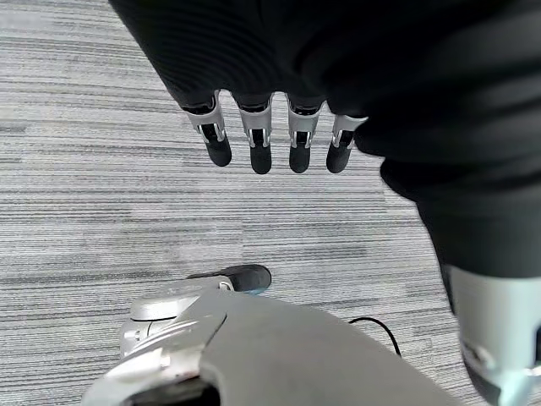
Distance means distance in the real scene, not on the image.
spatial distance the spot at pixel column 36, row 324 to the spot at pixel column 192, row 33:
0.608 m
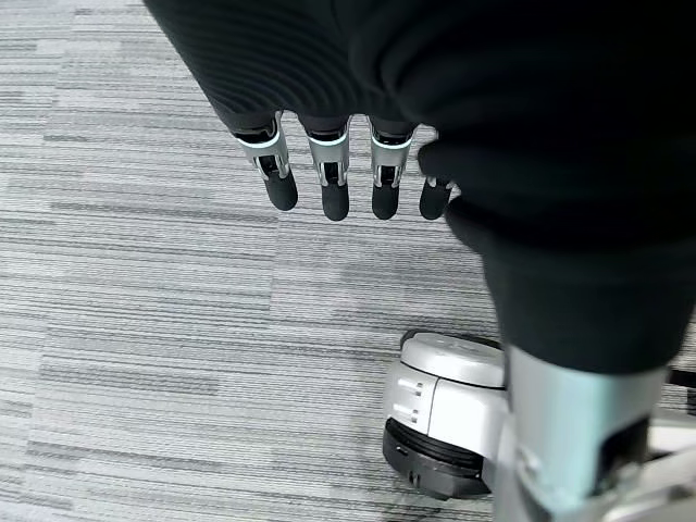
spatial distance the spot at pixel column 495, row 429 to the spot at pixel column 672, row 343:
0.186 m
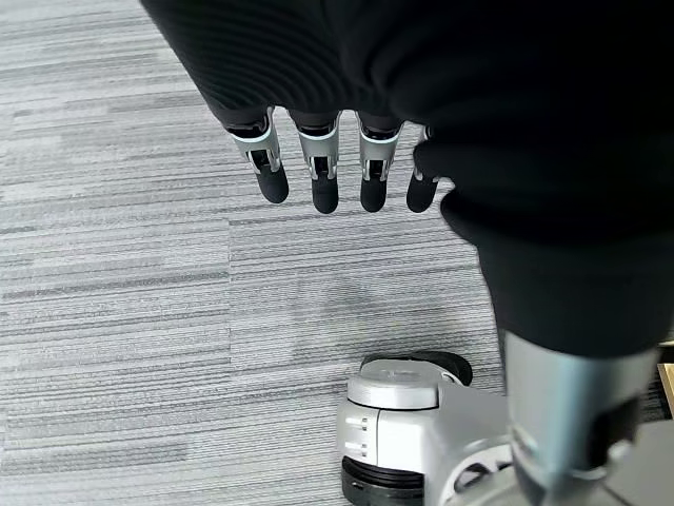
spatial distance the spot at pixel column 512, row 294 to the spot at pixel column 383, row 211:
0.488 m
